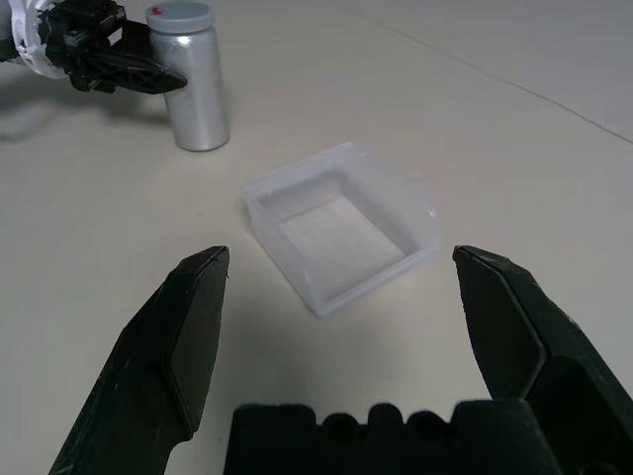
camera proximity point x=55, y=283 vs point x=141, y=98:
Point x=55, y=283
farther from lens, point x=497, y=281 or point x=545, y=291:
Point x=545, y=291
point x=497, y=281 / point x=55, y=283 distance:
268 millimeters
depth to the box seen at x=342, y=228:
288 millimeters
point x=136, y=187 vs point x=605, y=274 farther:
Point x=136, y=187
distance camera to point x=133, y=271:
261 millimeters
